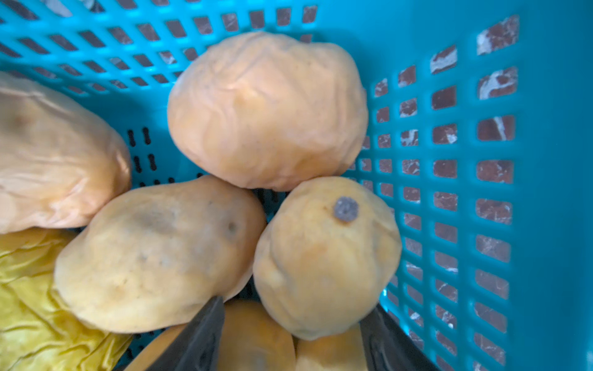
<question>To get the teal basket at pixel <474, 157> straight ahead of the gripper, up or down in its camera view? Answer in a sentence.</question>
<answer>Shift up, then it points at the teal basket.</answer>
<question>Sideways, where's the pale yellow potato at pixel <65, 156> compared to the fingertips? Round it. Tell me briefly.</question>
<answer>Approximately 0.09 meters left.</answer>
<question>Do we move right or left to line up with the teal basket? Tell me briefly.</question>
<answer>The teal basket? right.</answer>
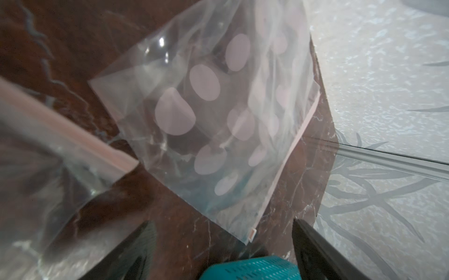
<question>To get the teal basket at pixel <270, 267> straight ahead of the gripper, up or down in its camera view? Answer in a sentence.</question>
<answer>Shift down, then it points at the teal basket.</answer>
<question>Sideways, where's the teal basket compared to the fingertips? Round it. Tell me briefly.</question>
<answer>Approximately 0.06 meters right.</answer>
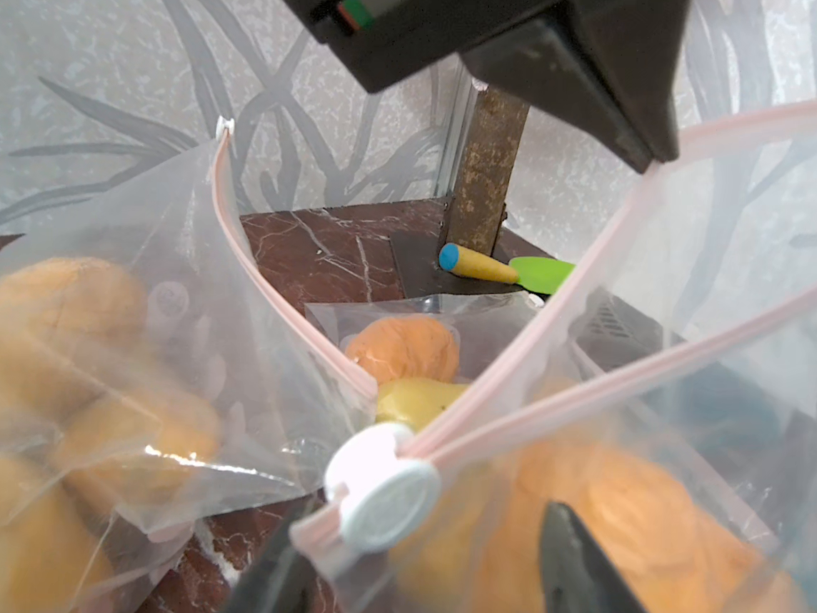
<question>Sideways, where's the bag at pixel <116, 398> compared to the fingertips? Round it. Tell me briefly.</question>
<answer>Approximately 0.10 meters left.</answer>
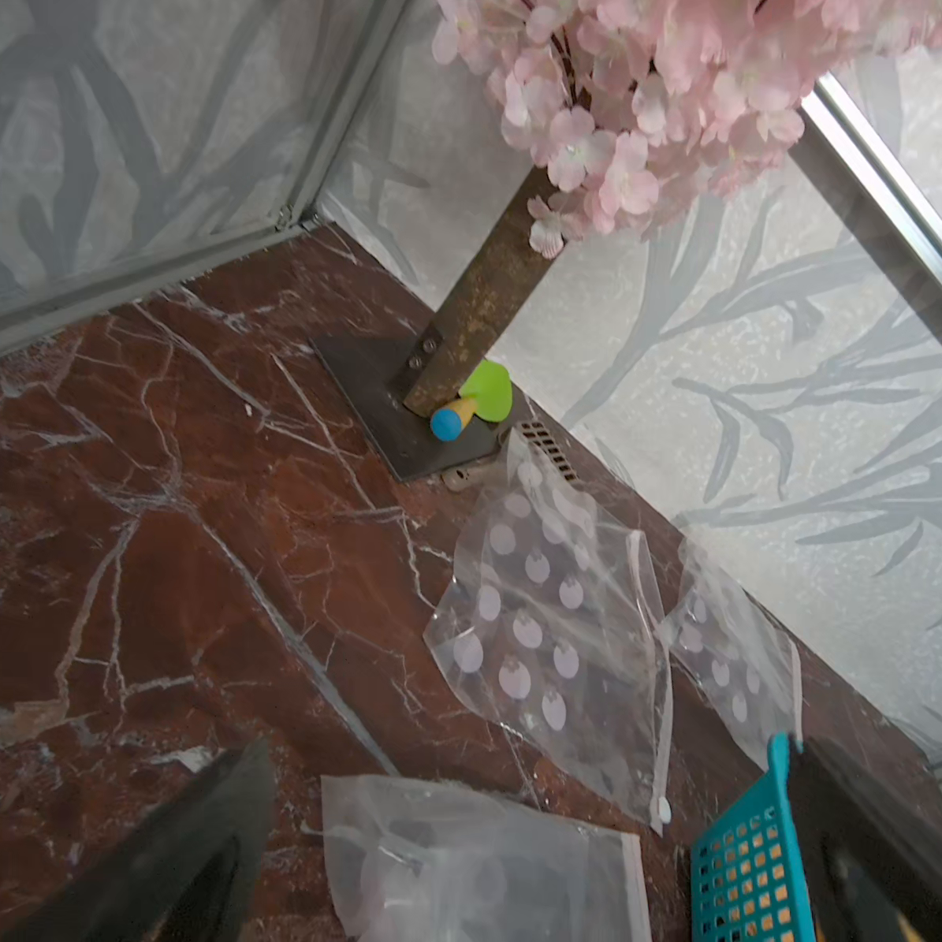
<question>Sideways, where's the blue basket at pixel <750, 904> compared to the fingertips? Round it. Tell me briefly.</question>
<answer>Approximately 0.13 meters right.</answer>
